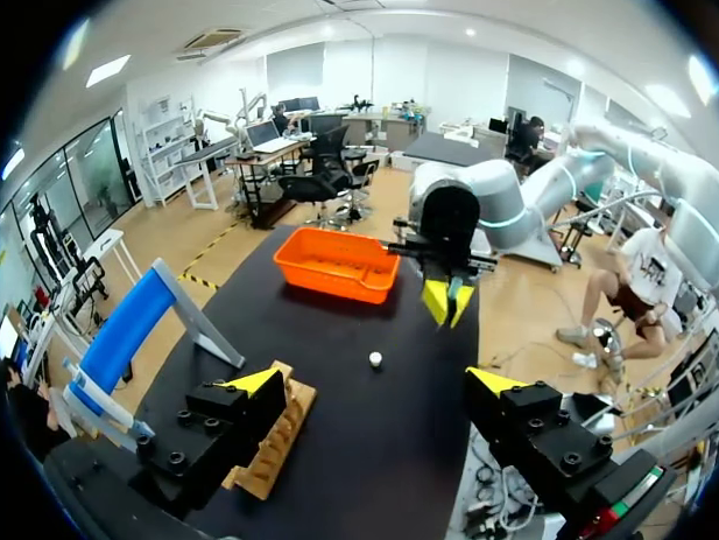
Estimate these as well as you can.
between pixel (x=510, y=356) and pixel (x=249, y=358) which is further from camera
Pixel (x=510, y=356).

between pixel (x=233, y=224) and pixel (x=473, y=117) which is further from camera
Pixel (x=473, y=117).

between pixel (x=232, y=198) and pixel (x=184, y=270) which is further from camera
Pixel (x=232, y=198).

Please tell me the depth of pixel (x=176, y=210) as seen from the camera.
Approx. 2.90 m.

